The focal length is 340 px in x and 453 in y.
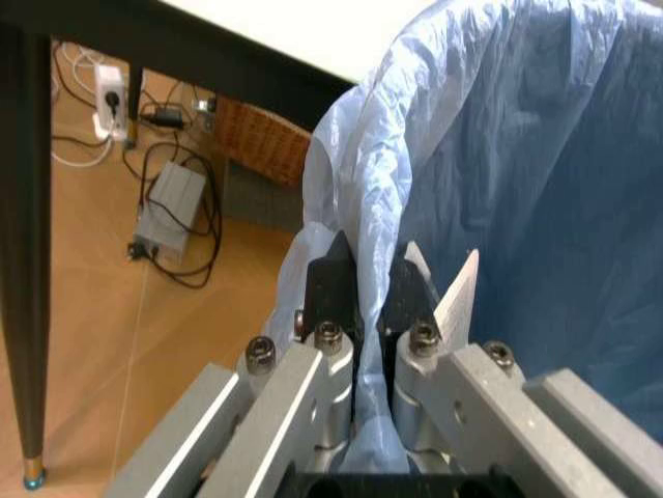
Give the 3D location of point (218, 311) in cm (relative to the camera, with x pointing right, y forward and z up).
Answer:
(-30.7, 92.8, -12.6)

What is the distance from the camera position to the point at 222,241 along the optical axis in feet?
3.444

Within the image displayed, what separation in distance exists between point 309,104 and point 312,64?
0.086 ft

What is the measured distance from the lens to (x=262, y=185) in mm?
1114

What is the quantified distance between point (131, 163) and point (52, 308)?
0.416 m

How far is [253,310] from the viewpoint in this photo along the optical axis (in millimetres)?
976

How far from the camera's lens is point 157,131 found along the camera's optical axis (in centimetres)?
115.5

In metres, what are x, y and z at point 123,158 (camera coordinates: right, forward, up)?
(-0.646, 1.044, 0.219)

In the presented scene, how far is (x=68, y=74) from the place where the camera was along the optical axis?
111.3 centimetres

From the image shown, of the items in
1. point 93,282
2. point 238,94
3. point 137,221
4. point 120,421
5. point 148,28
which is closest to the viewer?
point 148,28

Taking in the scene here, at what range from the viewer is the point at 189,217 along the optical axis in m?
0.992

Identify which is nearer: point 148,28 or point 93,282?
point 148,28

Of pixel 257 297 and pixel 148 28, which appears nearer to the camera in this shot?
pixel 148 28

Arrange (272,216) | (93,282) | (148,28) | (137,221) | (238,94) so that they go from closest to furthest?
1. (148,28)
2. (238,94)
3. (93,282)
4. (137,221)
5. (272,216)

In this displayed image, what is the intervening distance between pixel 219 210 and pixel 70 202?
39.6cm

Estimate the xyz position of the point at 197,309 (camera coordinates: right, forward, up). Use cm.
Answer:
(-35.9, 91.2, -12.0)

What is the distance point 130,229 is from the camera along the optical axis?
0.940 meters

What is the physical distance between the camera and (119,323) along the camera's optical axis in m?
0.813

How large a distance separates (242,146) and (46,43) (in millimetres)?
822

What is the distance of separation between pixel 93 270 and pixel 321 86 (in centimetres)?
85.7

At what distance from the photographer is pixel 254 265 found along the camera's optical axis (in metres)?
1.055

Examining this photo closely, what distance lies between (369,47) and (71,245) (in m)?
0.925
